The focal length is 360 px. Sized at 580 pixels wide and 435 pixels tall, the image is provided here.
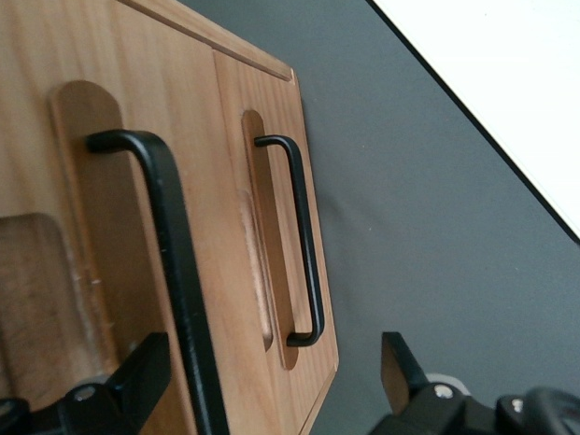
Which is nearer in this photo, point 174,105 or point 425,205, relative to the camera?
point 174,105

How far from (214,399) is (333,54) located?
338 millimetres

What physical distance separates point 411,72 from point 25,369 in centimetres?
35.9

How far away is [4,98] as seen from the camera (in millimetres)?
116

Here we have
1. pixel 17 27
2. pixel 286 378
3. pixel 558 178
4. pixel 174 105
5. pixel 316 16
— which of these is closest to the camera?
pixel 17 27

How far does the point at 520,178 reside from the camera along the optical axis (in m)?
0.33

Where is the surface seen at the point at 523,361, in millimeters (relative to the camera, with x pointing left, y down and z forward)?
(-235, 145, 356)

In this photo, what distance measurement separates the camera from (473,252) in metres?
0.35

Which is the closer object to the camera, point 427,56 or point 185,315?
point 185,315

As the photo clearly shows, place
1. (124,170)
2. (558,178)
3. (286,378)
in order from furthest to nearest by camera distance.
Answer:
1. (558,178)
2. (286,378)
3. (124,170)

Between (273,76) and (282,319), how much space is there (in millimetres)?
213

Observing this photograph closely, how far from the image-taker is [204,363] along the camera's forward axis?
142 millimetres

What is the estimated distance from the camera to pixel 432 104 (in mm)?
343

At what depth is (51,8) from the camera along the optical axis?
5.30 inches

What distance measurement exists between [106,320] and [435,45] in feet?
1.14

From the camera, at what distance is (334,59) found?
1.211 ft

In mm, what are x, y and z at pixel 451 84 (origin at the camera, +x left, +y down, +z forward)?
(-151, -125, 332)

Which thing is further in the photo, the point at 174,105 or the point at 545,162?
the point at 545,162

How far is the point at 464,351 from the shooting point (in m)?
0.38

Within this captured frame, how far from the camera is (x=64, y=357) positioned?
0.13 metres

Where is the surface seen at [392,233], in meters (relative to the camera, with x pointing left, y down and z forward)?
(-0.109, 0.017, 0.381)

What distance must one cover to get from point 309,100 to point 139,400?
337mm

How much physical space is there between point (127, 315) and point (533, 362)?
0.39 meters
